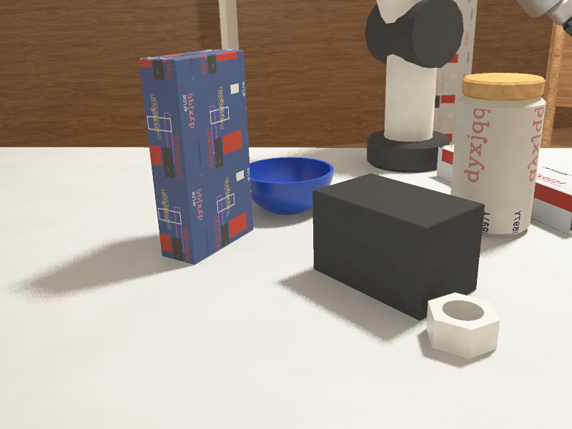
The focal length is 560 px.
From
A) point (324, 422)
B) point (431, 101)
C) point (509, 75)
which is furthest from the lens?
point (431, 101)

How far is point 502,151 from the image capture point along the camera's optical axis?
464 mm

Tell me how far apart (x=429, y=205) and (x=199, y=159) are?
0.182m

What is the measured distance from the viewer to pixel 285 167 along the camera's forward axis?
2.021 feet

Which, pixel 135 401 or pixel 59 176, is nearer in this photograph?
pixel 135 401

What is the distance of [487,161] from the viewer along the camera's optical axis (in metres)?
0.470

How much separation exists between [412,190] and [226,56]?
185mm

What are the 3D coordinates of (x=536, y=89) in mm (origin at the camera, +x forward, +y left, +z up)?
(453, -203, 101)

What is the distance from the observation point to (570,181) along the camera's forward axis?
52.2cm

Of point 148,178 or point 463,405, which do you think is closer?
point 463,405

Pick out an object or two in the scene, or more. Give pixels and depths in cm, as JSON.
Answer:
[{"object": "jar", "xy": [499, 147], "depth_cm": 46.3}, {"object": "box", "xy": [397, 241], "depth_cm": 36.9}, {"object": "bowl", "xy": [288, 192], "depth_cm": 53.1}, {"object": "nut", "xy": [461, 332], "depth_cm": 32.8}]

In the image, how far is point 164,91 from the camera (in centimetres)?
42.0

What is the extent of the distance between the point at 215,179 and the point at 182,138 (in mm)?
55

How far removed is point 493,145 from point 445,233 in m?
0.141

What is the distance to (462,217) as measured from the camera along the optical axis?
371 millimetres

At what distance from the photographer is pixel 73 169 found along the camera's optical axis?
752 millimetres

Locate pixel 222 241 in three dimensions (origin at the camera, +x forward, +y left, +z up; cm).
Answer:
(49.0, 5.6, -2.3)

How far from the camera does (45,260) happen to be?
480mm
